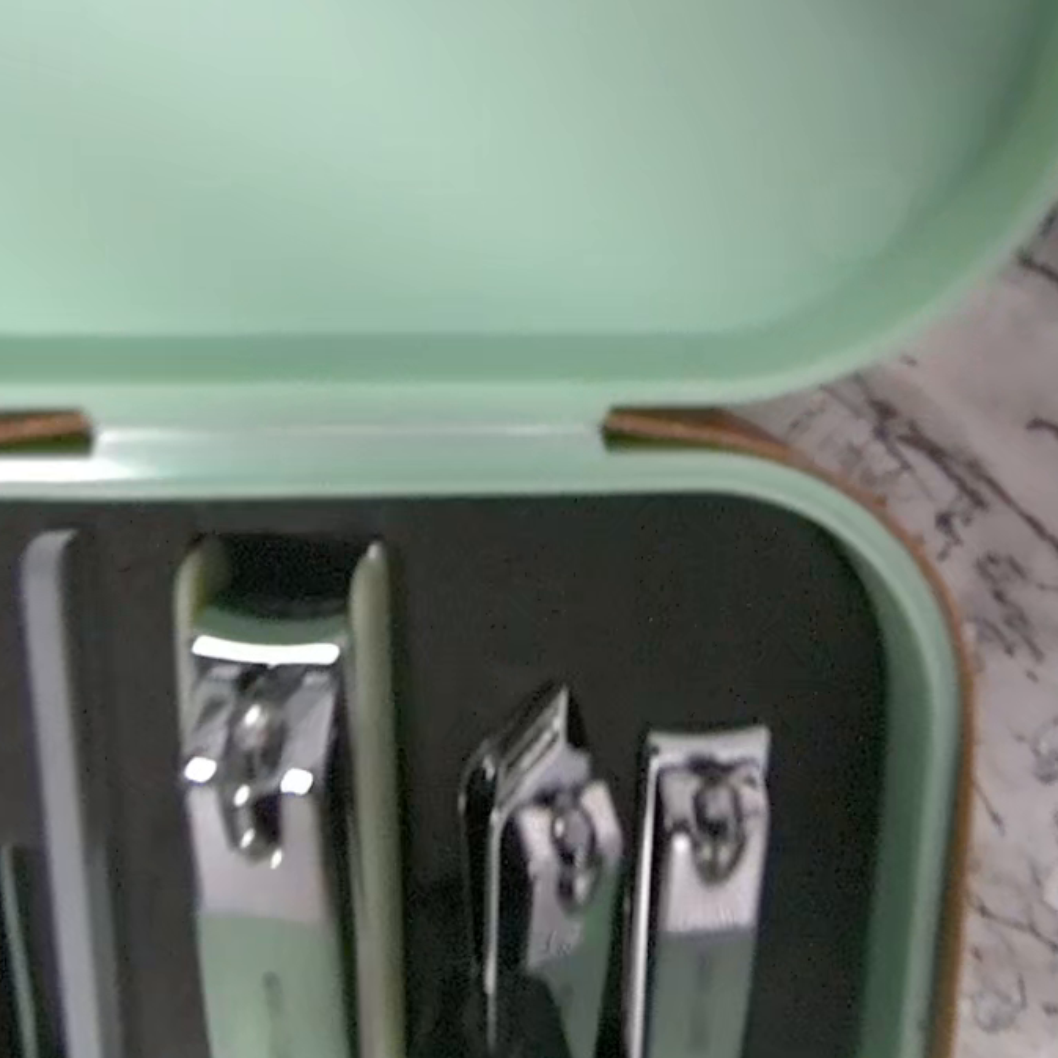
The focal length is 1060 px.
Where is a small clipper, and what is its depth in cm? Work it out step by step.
Location: (706, 827)
Edge pixels: (629, 953), (751, 964)
Apparent span = √((751 - 629)² + (964 - 953)²) = 122 px
Real span ≈ 1.2 cm
Distance = focal length × real span / apparent span = 1060 × 1.2 / 122 = 10.4 cm
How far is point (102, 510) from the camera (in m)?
0.091
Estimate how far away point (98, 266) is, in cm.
7.7
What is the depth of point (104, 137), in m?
0.072
